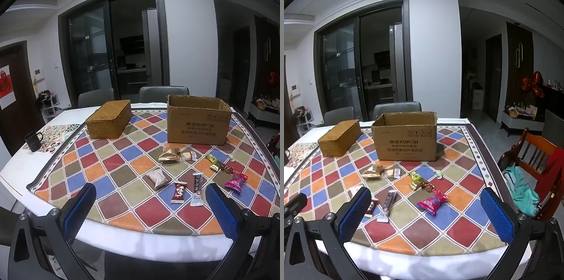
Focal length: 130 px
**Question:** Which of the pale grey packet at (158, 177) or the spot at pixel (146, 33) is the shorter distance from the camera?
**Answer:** pale grey packet at (158, 177)

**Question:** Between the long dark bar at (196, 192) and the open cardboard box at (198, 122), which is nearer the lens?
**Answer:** long dark bar

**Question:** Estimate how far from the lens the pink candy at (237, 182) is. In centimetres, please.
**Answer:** 27.8

